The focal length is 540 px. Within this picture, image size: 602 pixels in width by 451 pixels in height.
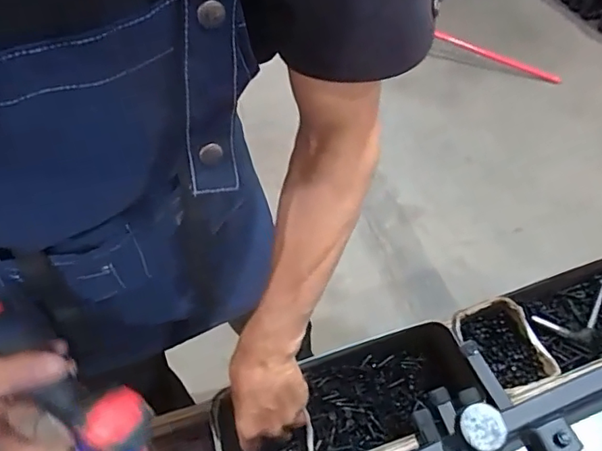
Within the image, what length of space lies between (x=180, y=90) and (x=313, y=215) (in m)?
0.189

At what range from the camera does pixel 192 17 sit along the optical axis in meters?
0.269

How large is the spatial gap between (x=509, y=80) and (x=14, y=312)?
6.480 feet

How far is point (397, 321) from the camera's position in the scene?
140.8 centimetres

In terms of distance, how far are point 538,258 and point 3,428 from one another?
5.005ft

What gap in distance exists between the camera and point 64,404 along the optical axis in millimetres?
493

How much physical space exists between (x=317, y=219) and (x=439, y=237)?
1.210m

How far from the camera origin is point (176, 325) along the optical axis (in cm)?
69.5

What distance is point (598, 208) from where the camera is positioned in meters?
1.796

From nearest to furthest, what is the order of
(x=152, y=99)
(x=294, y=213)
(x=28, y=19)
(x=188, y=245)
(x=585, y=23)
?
(x=28, y=19) → (x=152, y=99) → (x=294, y=213) → (x=188, y=245) → (x=585, y=23)

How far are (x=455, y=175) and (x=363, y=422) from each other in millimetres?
1241

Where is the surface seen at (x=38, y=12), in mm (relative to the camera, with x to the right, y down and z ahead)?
(-112, -91, 234)

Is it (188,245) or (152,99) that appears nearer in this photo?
(152,99)

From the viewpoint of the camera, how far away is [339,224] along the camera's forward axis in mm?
461

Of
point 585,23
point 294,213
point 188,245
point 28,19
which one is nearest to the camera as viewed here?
point 28,19

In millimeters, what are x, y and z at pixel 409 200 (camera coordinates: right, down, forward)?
(340, -79, 1664)

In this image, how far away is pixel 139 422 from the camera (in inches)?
19.01

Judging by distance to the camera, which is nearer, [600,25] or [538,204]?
[538,204]

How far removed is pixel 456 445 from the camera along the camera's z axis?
0.344 meters

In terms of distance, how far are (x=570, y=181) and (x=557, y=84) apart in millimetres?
417

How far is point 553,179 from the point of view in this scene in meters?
1.869

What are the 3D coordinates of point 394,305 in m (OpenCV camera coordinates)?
(0.251, 0.215, 1.435)

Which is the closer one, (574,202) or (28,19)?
(28,19)
